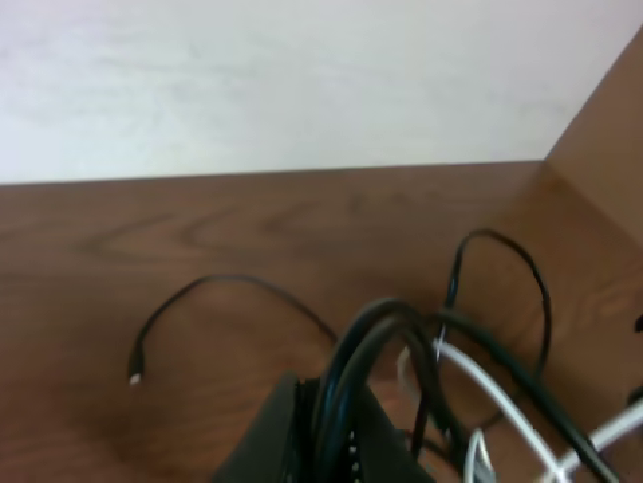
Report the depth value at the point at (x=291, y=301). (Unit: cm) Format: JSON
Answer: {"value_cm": 46.1}
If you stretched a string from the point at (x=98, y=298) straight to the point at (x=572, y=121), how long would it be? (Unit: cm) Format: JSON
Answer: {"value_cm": 90.8}
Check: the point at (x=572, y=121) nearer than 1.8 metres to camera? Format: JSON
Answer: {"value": true}
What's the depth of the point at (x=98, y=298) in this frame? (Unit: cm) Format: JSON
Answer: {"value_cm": 39.5}
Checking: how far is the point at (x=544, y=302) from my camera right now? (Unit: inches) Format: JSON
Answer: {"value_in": 23.2}
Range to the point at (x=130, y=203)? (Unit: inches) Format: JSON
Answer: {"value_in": 19.3}
